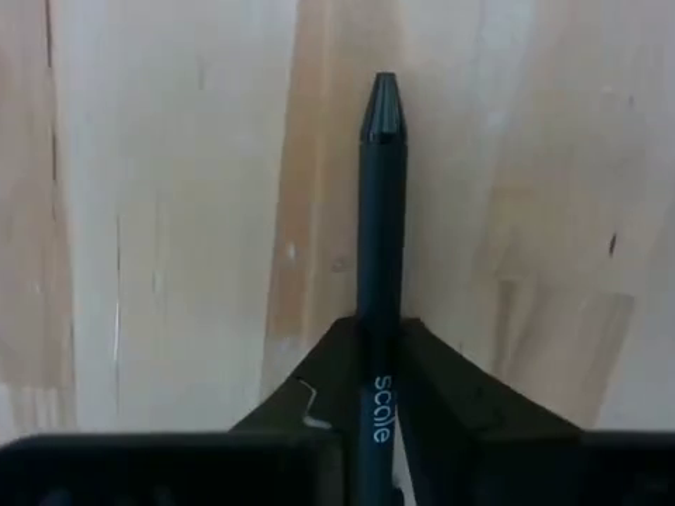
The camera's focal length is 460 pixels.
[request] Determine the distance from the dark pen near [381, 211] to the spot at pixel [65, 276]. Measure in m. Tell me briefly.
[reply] Estimated: 0.067 metres.
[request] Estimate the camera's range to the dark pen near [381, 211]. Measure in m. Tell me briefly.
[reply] Estimated at 0.089 metres.
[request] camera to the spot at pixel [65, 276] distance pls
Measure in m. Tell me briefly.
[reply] Looks like 0.094 metres.
